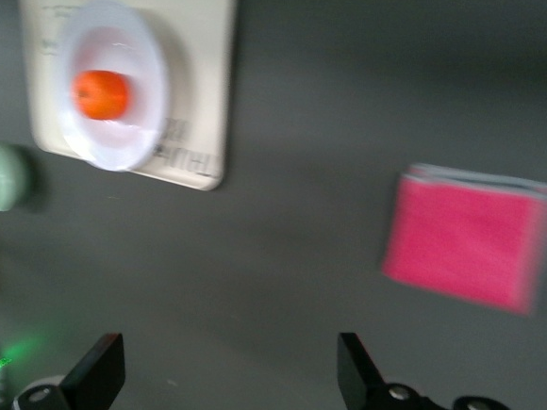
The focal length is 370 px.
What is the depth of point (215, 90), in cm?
44.9
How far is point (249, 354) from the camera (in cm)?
53.2
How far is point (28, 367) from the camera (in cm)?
89.8
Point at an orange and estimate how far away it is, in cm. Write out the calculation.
Position in the image: (99, 90)
Endpoints: (72, 94), (129, 94)
Size in pixels = 129 − 72 = 57 px
Real size ≈ 7.6 cm
Depth = focal length × real size ÷ size in pixels = 370 × 7.6 ÷ 57 = 49.3 cm
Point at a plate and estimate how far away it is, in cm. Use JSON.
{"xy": [106, 36], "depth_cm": 51.7}
